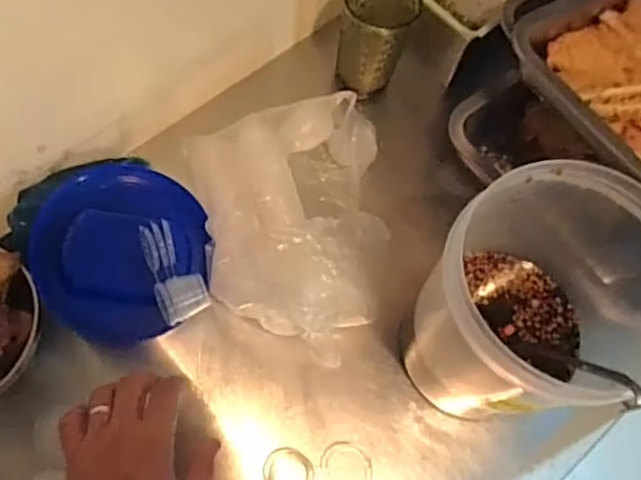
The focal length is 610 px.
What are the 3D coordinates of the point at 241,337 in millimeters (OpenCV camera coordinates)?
(-78, 97, 600)

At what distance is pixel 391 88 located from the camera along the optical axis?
2.397 ft

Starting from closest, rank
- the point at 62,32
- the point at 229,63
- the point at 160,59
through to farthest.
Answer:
1. the point at 62,32
2. the point at 160,59
3. the point at 229,63

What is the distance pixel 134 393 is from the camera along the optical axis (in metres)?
0.437

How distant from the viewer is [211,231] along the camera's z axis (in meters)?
0.571

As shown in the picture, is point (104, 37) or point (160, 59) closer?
point (104, 37)

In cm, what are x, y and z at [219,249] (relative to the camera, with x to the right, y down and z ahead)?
(-9.5, 0.9, 56.6)

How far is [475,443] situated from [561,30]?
400 millimetres

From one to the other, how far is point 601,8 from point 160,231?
18.85 inches

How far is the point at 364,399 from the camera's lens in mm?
584

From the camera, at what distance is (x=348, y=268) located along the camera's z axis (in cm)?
54.8

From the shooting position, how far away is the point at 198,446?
17.48 inches

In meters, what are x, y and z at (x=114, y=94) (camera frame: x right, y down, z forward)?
(-0.194, -0.138, 0.569)

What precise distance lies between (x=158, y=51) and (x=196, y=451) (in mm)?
363

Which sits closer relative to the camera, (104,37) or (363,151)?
(104,37)

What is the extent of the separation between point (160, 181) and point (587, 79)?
1.308ft

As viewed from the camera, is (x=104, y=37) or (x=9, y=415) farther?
(x=9, y=415)

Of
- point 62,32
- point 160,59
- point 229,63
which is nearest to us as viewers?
point 62,32

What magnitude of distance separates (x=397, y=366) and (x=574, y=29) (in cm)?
37.2

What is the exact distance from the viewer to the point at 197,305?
553mm

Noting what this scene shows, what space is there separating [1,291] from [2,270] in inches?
0.88

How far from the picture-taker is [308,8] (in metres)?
0.681

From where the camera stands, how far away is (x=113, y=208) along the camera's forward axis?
568mm
